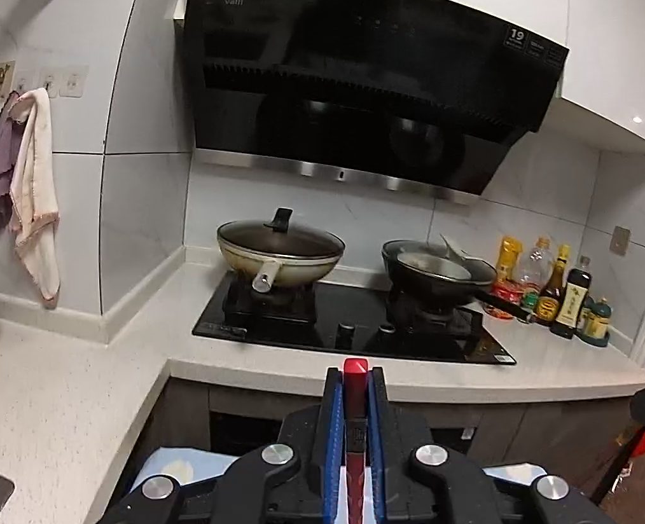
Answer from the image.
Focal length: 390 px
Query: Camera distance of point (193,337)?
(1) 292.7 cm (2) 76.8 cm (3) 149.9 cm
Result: 2
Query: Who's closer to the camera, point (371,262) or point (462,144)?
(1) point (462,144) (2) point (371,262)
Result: 1
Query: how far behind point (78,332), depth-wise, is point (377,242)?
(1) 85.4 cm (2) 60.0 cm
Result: 2
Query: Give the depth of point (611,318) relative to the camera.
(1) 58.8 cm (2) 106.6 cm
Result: 2
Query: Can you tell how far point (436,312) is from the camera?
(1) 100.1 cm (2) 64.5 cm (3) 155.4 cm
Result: 1
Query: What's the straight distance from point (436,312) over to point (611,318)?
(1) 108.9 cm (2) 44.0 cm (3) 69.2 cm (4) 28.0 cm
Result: 3
